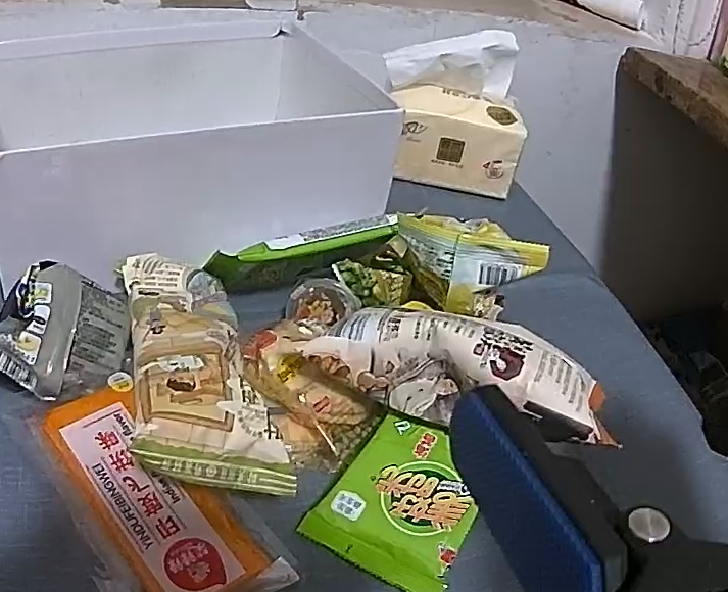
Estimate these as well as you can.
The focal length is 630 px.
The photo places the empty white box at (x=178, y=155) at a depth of three hundred fifty-six millimetres.
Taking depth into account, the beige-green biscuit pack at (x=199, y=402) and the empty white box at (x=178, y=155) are one hundred sixty-six millimetres apart.
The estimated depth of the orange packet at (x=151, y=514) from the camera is two hundred seventy-one millimetres.
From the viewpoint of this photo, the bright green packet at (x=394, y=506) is three hundred six millimetres away.
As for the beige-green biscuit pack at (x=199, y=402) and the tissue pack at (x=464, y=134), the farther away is the tissue pack.
